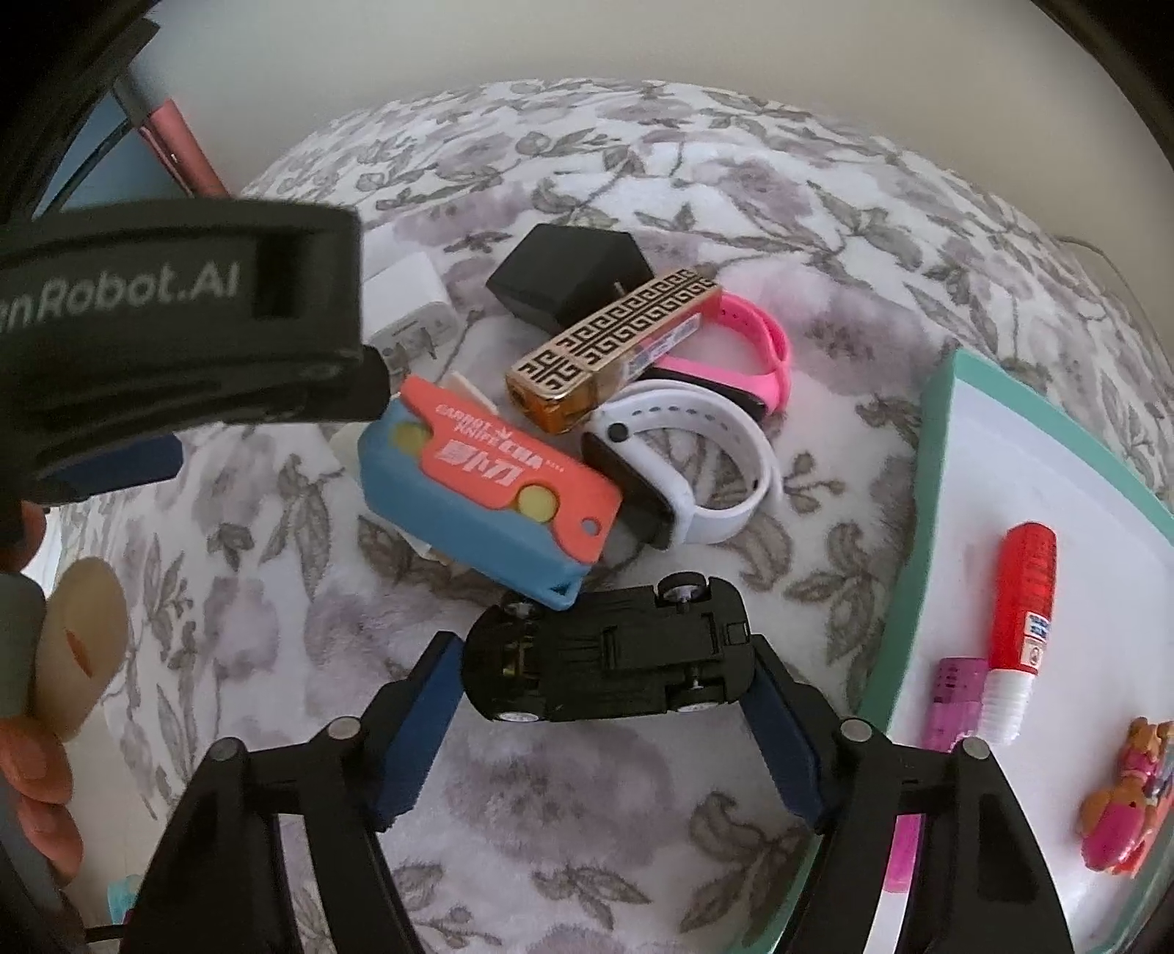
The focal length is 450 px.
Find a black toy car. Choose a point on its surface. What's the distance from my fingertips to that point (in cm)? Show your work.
Where the fingertips would meet: pixel (599, 641), depth ≈ 12.9 cm
Black toy car: pixel (610, 661), depth ≈ 10.3 cm
Forward = object depth - fingertip depth = 10.3 - 12.9 = -2.6 cm
Right of the fingertips ≈ 0.2 cm
Down from the fingertips ≈ -0.3 cm
Distance = √(forward² + right² + down²) = √((-2.6)² + 0.2² + (-0.3)²) = 2.6 cm
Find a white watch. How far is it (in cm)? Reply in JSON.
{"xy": [705, 470], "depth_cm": 14.4}
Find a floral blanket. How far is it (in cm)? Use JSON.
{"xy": [588, 808], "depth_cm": 11.5}
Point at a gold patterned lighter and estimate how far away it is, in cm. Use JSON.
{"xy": [610, 338], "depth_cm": 12.3}
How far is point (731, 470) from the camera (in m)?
0.143
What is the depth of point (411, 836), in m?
0.115
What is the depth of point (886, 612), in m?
0.121
